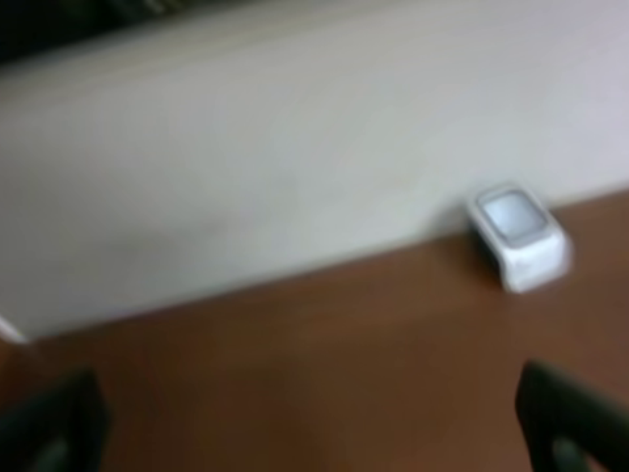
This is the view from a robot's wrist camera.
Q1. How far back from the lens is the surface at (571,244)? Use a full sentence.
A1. In this image, the depth of the surface at (571,244) is roughly 62.2 cm.

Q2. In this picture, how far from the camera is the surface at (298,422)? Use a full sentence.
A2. The picture puts the surface at (298,422) at a depth of 51.6 cm.

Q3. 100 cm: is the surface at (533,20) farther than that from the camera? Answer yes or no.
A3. no

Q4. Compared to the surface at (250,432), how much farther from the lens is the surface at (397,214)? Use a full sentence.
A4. The surface at (397,214) is more remote from the camera than the surface at (250,432) by 14.0 cm.

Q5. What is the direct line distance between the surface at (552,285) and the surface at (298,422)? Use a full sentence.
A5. Measured point to point, the surface at (552,285) and the surface at (298,422) are 38.6 cm apart.

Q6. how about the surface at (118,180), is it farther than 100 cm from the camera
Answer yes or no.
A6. no

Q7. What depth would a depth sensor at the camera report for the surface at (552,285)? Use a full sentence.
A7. The surface at (552,285) lies at roughly 58.0 cm from the camera.

